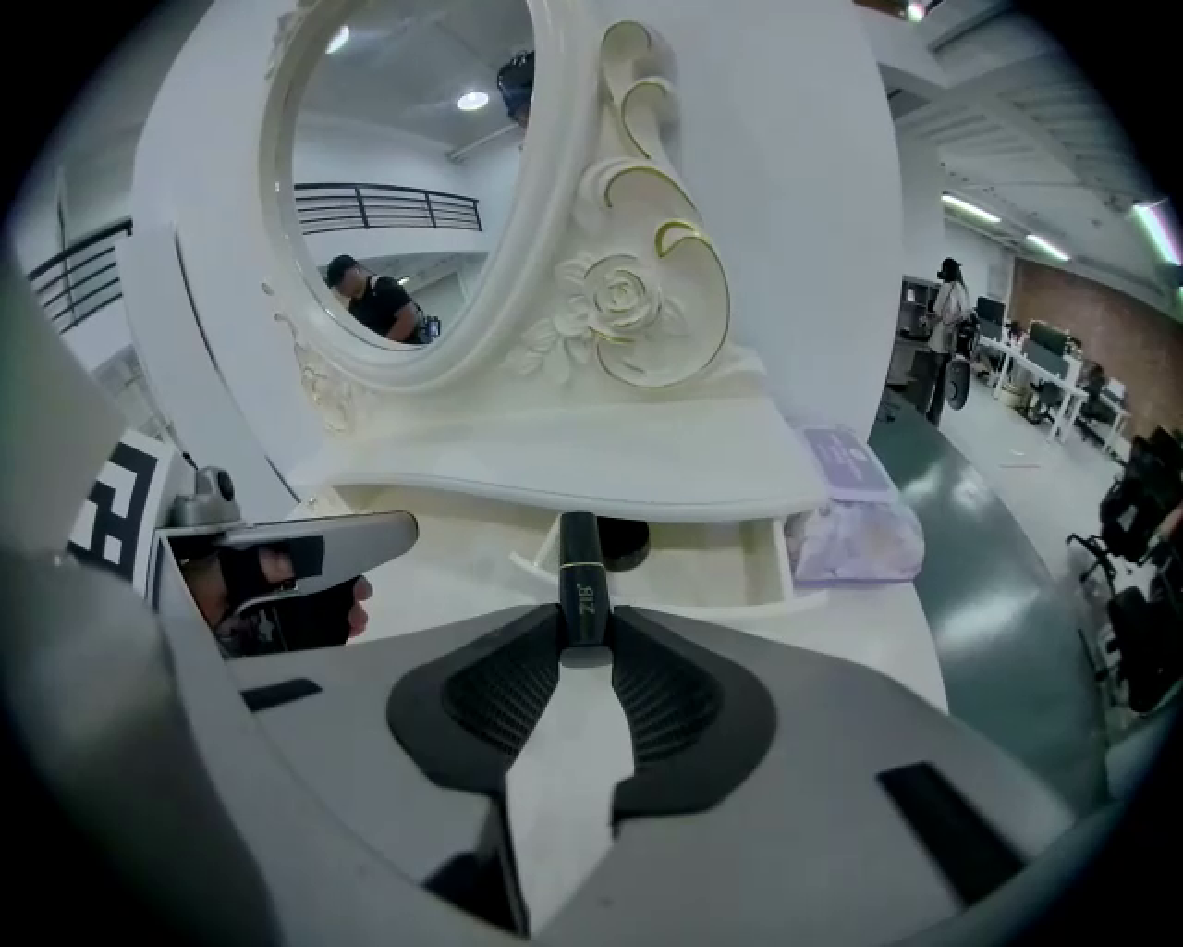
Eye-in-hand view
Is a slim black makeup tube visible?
yes
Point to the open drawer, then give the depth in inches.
(x=725, y=572), 7.3 in
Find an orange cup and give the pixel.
The camera can't see the orange cup from here.
